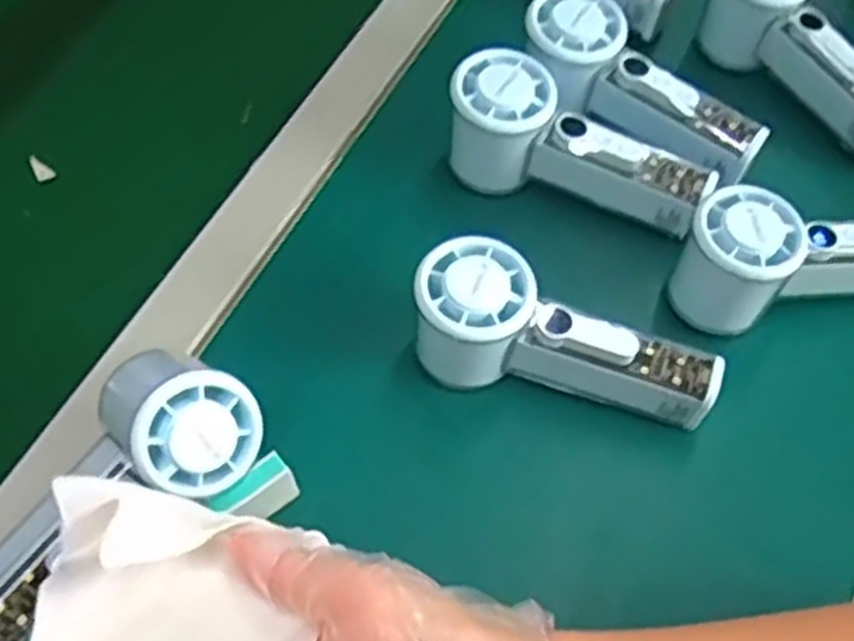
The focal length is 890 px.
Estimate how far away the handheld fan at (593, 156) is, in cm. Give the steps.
Edge pixels: (449, 81), (687, 231)
Real size ≈ 15.9 cm
Size in pixels = √((687 - 449)² + (231 - 81)²) = 281 px
Distance = focal length · real size / size in pixels = 890 · 15.9 / 281 = 50.4 cm
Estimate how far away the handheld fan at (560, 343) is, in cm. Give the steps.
Edge pixels: (416, 307), (725, 363)
Real size ≈ 15.6 cm
Size in pixels = √((725 - 416)² + (363 - 307)²) = 314 px
Distance = focal length · real size / size in pixels = 890 · 15.6 / 314 = 44.2 cm
